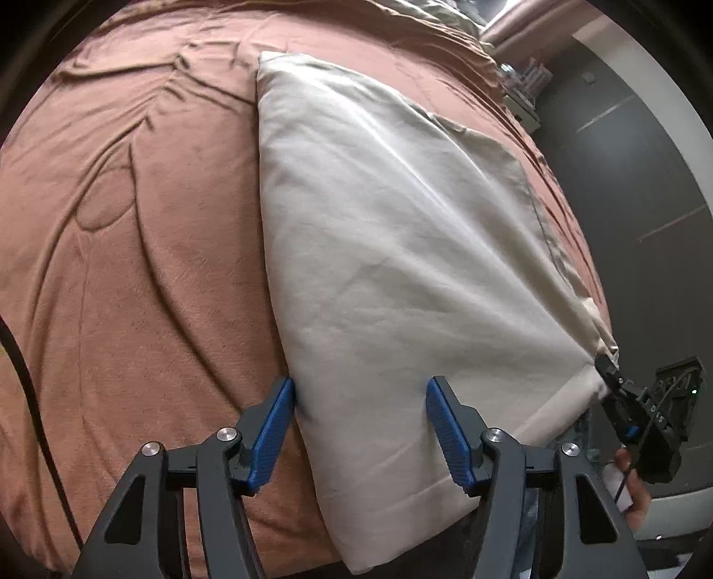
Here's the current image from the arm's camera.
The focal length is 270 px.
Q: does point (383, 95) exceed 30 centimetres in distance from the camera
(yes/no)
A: No
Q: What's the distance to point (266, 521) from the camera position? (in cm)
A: 10.7 centimetres
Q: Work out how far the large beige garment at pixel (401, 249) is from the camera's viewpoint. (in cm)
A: 13.2 centimetres
